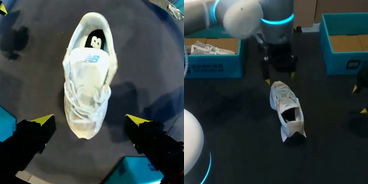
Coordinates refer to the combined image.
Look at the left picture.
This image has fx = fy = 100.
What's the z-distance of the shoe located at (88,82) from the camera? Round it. 7in
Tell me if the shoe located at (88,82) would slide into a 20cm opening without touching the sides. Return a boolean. true
